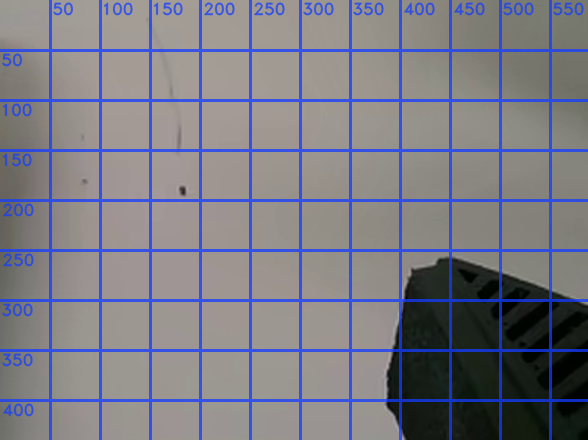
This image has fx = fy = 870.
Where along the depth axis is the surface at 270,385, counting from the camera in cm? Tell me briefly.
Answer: I'd estimate 45.8 cm.
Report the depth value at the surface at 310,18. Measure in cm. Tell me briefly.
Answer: I'd say 57.5 cm.
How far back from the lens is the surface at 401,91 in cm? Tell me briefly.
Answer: It's about 55.9 cm away.
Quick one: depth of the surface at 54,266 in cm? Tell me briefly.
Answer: Its depth is about 46.8 cm.
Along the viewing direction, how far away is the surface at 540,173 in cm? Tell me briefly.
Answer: It's roughly 54.6 cm from the lens.
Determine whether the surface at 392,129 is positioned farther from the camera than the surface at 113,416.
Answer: Yes.
